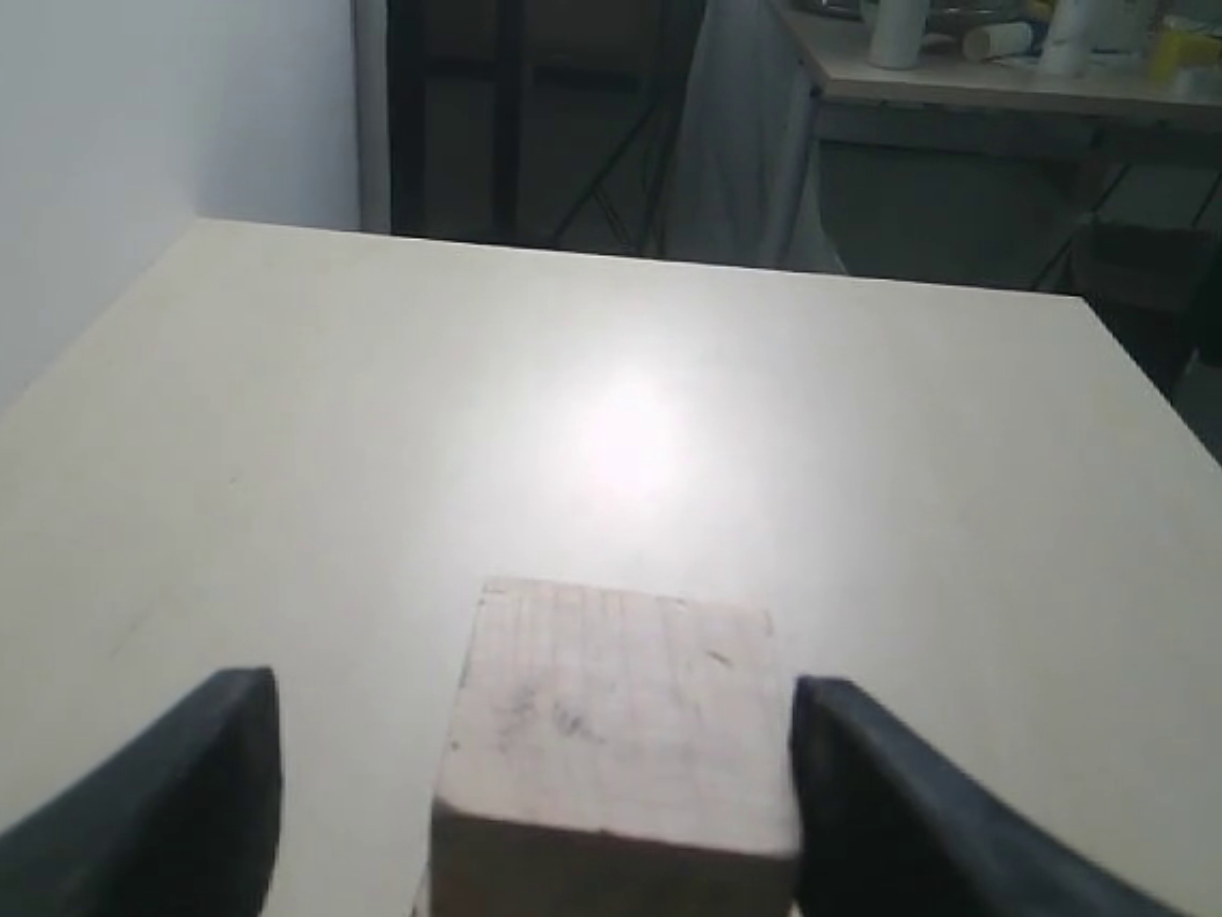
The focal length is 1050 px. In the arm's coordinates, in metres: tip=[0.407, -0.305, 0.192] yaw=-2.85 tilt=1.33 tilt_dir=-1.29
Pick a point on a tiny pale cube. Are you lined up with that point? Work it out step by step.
Tiny pale cube: at (611, 765)
Going straight down, the gripper lands at: (547, 749)
Gap right in the picture ≈ 0.007 m
Gap up in the picture ≈ -0.006 m
Picture right, in the arm's axes = (cos(yaw), sin(yaw)) = (cos(-2.85), sin(-2.85)) = (-0.958, -0.287)
Picture up, in the arm's axes = (-sin(yaw), cos(yaw)) = (0.287, -0.958)
Move = gap right × picture right + gap up × picture up = 0.007 × (-0.958, -0.287) + (-0.006) × (0.287, -0.958) = (-0.008, 0.004) m
Goal = tip + move = (0.407, -0.305) + (-0.008, 0.004) = (0.399, -0.301) m
Length of the move = √((-0.008)² + 0.004²) = 0.009 m
Lined up (within 0.02 m)? 0.009 < 0.02, so yes
